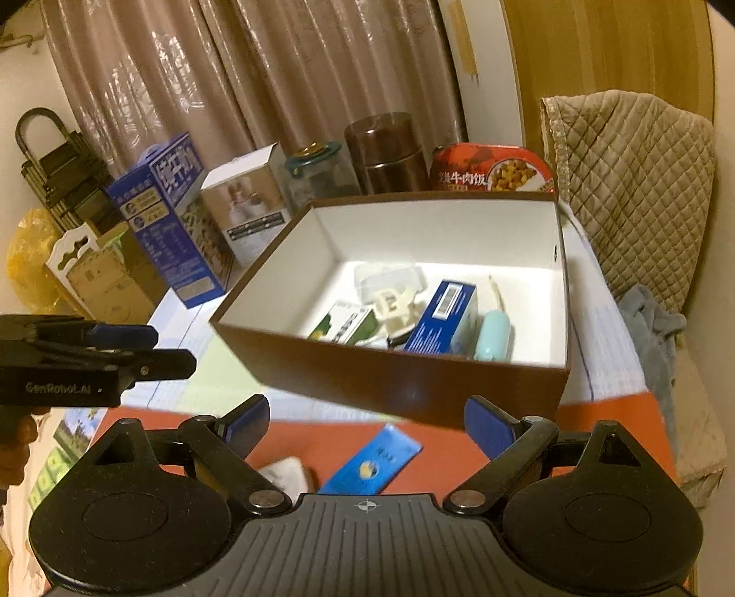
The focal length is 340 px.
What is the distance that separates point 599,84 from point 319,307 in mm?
625

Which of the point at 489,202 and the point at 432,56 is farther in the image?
the point at 432,56

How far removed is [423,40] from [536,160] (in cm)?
100.7

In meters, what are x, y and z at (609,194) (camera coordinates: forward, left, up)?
(0.462, -0.425, 0.217)

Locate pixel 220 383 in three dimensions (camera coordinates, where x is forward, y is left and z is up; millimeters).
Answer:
(436, 201, -90)

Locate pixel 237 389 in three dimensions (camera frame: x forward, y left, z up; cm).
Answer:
(42.0, 16.8, -9.3)

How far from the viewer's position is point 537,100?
0.445 m

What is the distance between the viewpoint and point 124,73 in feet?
3.277

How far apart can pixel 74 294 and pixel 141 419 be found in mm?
1130

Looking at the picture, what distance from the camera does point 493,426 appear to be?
101mm

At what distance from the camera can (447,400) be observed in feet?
0.882

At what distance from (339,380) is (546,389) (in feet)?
0.587

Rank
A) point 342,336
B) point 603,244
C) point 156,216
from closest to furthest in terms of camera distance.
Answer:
1. point 342,336
2. point 156,216
3. point 603,244

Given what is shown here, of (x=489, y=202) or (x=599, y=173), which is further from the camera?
(x=599, y=173)

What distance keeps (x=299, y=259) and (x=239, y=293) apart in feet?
0.400

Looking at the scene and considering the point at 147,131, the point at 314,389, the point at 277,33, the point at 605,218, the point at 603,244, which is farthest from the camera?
the point at 147,131

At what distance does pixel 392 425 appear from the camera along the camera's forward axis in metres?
0.331

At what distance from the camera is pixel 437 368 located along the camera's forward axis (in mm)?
238

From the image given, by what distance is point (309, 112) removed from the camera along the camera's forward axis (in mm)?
1257

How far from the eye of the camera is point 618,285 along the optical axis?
58.7 centimetres

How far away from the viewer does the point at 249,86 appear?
1089 mm

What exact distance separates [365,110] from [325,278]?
103.0 centimetres

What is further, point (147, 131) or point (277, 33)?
point (147, 131)
